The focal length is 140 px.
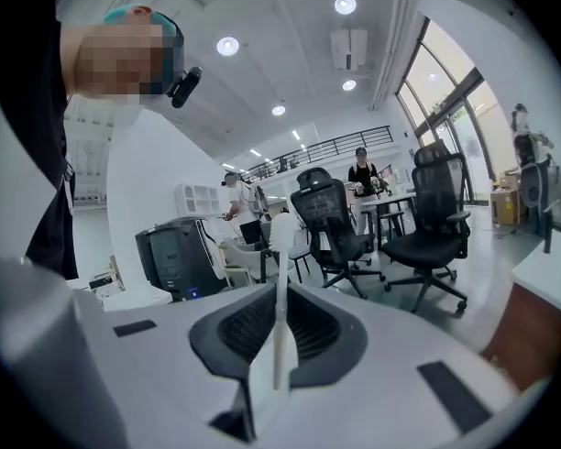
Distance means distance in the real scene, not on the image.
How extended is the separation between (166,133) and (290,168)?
195.69 inches

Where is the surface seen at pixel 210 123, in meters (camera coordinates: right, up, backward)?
(-3.148, 4.473, -4.898)

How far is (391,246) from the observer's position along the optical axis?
0.868 metres

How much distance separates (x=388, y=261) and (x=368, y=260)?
635 mm

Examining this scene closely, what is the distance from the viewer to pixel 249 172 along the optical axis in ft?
23.236

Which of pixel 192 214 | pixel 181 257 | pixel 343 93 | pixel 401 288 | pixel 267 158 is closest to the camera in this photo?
pixel 401 288

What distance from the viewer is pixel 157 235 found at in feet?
3.808

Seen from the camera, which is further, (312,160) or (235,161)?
(235,161)

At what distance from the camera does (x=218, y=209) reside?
3.214m

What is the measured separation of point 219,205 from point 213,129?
468.6cm

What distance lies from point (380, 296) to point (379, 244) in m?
0.936

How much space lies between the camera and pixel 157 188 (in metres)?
2.008

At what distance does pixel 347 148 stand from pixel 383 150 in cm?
146.2

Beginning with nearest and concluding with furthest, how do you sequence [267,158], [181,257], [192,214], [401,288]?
1. [401,288]
2. [181,257]
3. [192,214]
4. [267,158]

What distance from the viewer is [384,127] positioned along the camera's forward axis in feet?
12.993

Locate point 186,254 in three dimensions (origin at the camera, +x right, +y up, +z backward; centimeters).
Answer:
(-92.9, -30.4, -121.4)

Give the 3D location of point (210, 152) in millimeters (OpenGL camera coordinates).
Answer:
(-3586, 3628, -6093)

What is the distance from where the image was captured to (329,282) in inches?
48.93

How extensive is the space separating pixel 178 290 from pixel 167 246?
47.6 cm

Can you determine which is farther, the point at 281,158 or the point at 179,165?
the point at 281,158

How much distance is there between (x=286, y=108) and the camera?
493.8 cm

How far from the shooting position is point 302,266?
2110 mm

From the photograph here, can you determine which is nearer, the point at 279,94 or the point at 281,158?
the point at 279,94
